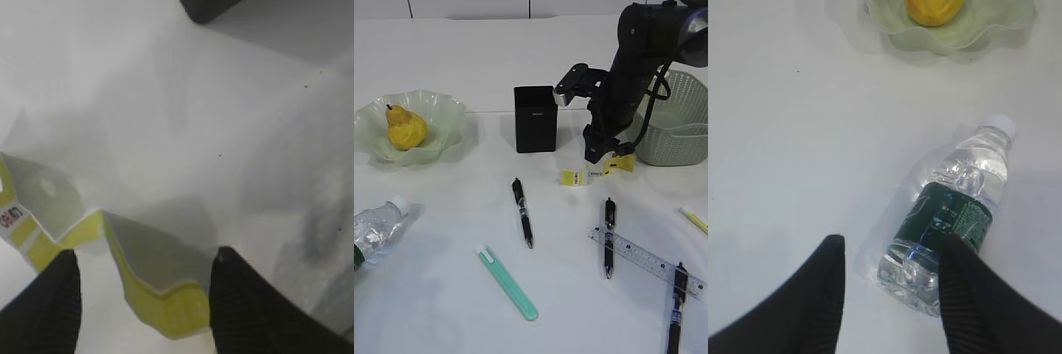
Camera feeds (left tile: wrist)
- Does the TCP fall short of the waste paper at (90,241) after 0.09 meters along its heading?
Options: Yes | No
- No
- With respect to the gripper, is the waste paper at (90,241) located on the left or on the right?
Options: left | right
- left
